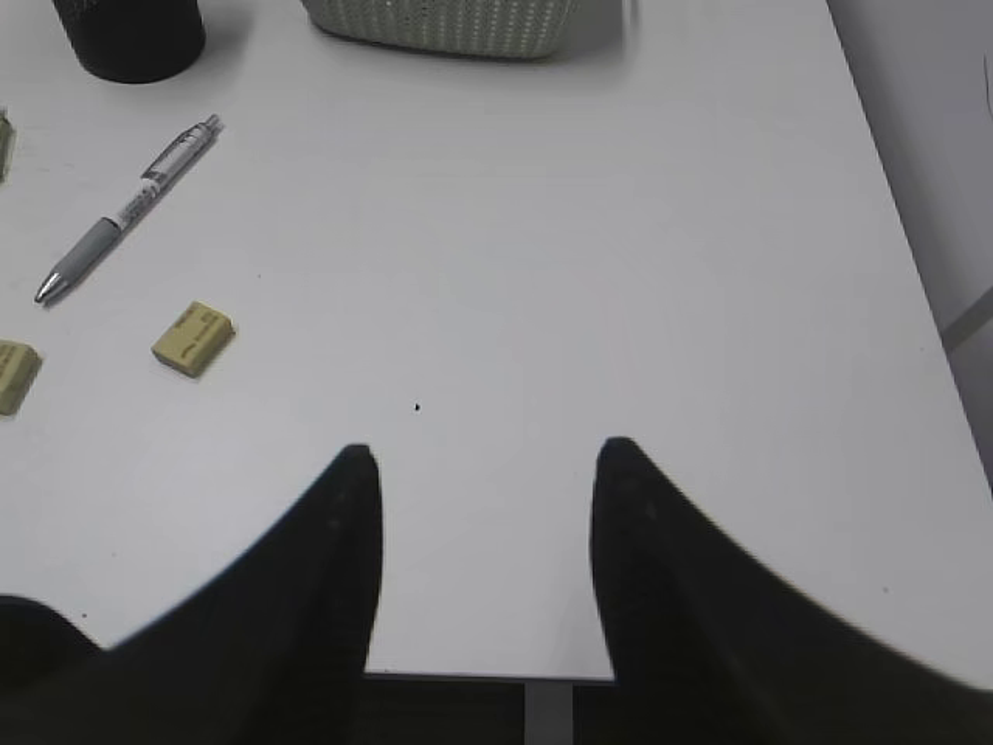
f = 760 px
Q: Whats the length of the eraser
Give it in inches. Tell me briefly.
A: Roughly 1.3 inches.
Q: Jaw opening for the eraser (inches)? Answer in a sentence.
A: That'd be about 0.9 inches.
